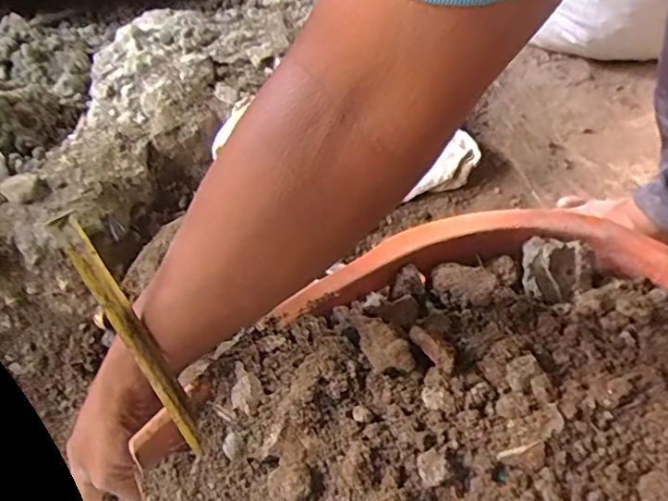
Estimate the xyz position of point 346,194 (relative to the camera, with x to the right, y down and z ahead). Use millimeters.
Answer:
(6, -27, 264)

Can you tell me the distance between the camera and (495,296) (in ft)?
1.288

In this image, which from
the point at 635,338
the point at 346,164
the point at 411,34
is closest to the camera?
the point at 411,34

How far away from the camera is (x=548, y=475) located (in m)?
0.282

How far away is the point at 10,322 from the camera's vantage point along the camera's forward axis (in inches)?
19.43

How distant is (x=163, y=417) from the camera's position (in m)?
0.342

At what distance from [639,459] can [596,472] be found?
24 millimetres

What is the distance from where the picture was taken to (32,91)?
0.627 meters

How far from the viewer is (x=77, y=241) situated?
0.308 metres

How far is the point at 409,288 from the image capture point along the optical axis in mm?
412

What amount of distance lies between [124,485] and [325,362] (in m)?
0.171

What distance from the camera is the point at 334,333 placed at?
0.372 metres

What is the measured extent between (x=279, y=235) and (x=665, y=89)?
415mm

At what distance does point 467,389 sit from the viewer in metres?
0.320

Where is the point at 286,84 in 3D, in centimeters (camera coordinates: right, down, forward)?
(-2.2, -7.6, 24.5)

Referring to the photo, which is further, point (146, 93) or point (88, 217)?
point (146, 93)

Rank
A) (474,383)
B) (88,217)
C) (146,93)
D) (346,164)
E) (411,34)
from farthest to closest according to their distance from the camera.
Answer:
(146,93), (88,217), (474,383), (346,164), (411,34)

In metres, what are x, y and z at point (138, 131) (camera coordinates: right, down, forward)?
(-0.219, -0.133, 0.581)

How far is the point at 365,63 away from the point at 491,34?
0.156 feet

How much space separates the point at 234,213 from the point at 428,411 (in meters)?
0.163

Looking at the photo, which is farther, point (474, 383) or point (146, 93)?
point (146, 93)

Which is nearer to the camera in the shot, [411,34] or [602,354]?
[411,34]

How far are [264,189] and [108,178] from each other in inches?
13.71
